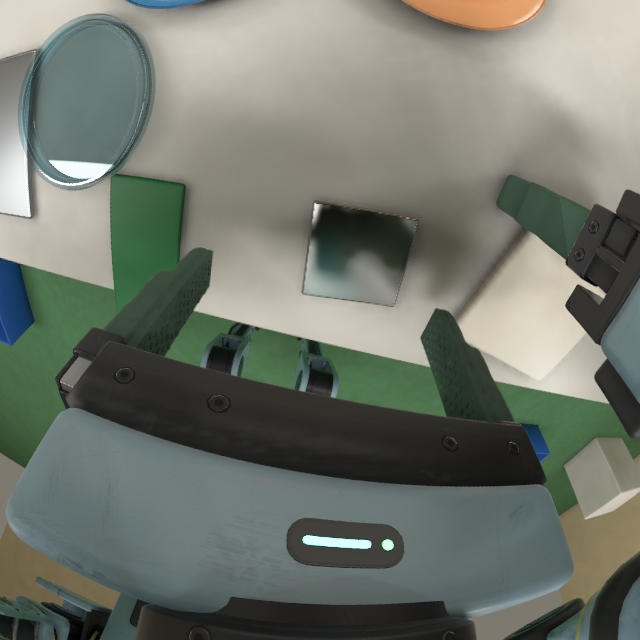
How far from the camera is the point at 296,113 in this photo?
0.13 m

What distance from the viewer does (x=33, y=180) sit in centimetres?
13.9

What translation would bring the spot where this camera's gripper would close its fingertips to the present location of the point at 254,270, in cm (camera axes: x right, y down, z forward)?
(-3.9, -1.7, 2.7)

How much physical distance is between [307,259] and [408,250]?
0.180ft

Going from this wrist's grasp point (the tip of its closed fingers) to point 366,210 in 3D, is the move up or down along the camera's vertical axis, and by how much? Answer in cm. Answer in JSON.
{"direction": "up", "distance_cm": 4.4}

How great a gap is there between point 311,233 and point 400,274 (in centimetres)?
5.4

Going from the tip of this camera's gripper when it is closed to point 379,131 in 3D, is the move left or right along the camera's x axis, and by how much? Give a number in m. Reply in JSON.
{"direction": "right", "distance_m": 0.027}

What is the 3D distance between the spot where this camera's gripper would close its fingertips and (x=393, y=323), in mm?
64

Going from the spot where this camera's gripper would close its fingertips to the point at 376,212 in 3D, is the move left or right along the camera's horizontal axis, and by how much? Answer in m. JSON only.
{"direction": "right", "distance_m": 0.027}

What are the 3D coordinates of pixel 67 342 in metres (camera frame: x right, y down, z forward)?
(-1.342, 0.120, 1.323)

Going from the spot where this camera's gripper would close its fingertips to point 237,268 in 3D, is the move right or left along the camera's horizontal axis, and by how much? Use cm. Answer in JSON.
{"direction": "left", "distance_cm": 4.9}

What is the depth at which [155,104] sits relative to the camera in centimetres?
12.3

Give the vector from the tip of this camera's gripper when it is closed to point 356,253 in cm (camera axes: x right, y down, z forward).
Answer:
(1.8, -2.4, 1.5)

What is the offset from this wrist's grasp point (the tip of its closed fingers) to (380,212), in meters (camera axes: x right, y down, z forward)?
(0.029, -0.043, 0.002)

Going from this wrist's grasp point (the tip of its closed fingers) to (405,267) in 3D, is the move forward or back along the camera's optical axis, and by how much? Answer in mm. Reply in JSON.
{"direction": "forward", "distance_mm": 19}

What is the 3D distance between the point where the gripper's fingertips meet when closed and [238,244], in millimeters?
59

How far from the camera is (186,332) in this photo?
4.062ft

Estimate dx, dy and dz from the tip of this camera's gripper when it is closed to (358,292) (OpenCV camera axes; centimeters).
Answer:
(2.0, -0.4, 2.9)

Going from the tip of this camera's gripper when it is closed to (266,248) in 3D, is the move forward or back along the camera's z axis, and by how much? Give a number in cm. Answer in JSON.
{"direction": "forward", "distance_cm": 1.8}

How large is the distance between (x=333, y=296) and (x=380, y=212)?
0.06 m
